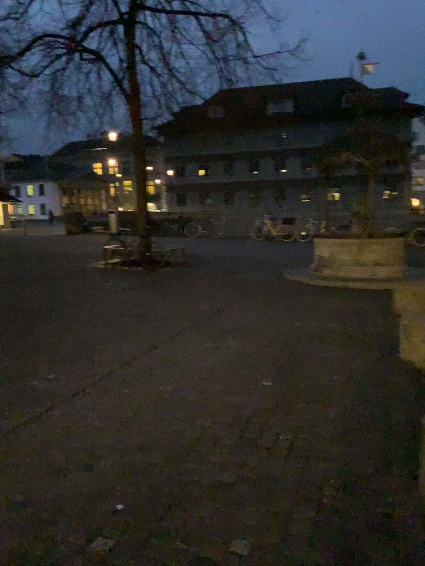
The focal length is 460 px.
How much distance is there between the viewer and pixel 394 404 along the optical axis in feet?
10.6

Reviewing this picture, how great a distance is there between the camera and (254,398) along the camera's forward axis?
11.0 feet

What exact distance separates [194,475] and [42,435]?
3.30 feet

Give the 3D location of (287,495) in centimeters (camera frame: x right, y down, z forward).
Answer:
(36, 103, 218)

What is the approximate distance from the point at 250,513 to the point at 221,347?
2596mm

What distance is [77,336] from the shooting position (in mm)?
4902

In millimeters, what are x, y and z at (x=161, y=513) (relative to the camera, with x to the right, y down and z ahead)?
(-220, 1042, 2045)

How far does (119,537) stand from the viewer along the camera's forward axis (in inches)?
74.4

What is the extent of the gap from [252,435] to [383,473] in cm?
75

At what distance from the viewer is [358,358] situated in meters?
4.22

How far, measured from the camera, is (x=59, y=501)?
2.12 metres

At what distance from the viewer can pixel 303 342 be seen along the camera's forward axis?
4.72m

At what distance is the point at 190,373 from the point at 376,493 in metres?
1.94

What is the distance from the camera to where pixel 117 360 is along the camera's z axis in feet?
13.7

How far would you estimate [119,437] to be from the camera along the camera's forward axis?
2730 mm

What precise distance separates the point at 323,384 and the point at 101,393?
1678 mm

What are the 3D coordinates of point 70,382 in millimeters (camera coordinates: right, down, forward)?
(-1095, 823, 3609)
